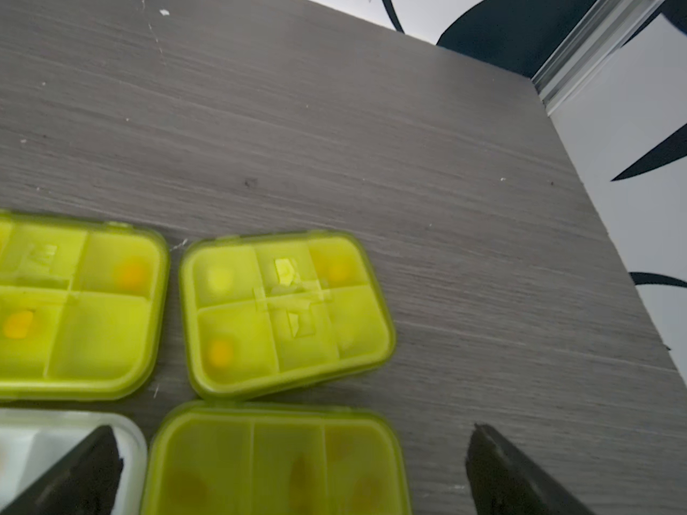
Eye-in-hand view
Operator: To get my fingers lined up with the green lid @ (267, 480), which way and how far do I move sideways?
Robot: 0.5 in left
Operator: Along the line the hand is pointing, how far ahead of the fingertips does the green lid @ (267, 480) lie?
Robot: Roughly 0.5 in
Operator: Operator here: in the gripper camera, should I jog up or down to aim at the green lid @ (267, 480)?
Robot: Down
